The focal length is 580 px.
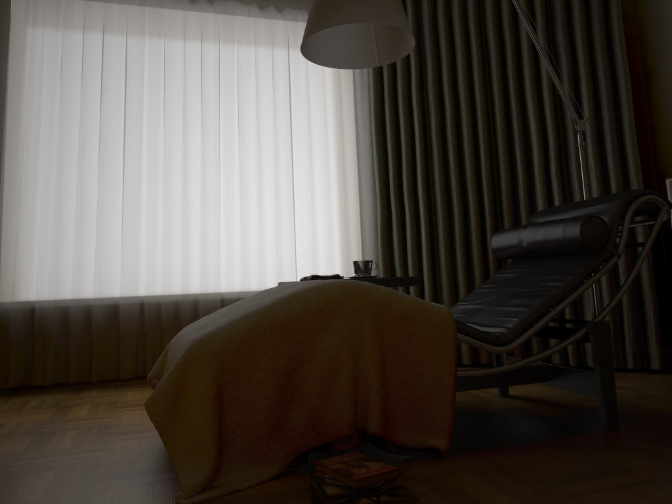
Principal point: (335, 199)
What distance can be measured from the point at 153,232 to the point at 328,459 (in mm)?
2196

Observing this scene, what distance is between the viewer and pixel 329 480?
4.37 ft

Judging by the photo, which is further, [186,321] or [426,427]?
[186,321]

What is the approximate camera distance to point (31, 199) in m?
3.15

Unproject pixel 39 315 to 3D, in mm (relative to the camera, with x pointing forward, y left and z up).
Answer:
(3065, 1570, -614)

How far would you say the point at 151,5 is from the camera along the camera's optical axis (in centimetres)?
348

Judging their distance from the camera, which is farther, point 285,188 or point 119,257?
point 285,188

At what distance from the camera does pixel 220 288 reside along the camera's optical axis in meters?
3.40

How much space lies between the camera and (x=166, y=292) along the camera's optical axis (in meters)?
3.26

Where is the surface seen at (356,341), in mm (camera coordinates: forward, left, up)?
(1640, -58, -401)

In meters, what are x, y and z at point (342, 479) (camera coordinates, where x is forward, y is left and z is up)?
(1.30, -0.02, -0.63)

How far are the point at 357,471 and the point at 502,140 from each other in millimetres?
2442

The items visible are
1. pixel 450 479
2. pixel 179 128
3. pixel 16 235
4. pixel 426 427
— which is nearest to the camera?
pixel 450 479

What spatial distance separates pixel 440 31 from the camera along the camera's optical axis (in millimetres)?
3572

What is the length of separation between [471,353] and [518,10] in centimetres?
184

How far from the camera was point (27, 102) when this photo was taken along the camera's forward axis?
319 centimetres

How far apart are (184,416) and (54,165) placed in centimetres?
220

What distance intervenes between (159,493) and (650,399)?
1.87m

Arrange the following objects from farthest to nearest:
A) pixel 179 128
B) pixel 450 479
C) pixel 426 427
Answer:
1. pixel 179 128
2. pixel 426 427
3. pixel 450 479

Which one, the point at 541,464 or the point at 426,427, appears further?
the point at 426,427

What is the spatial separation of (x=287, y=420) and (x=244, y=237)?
1949 millimetres

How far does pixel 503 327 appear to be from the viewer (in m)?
1.90

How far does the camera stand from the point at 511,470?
59.5 inches
